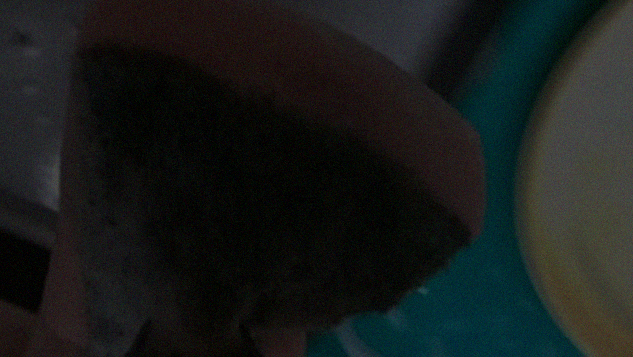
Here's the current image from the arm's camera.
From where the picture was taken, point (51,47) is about 0.23 meters away.
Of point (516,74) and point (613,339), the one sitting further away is point (613,339).
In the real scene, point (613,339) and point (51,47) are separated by 0.24 meters, point to point.
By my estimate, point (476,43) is 0.23 meters from the camera.
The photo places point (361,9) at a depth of 0.22 meters.
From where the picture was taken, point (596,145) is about 0.25 meters away.
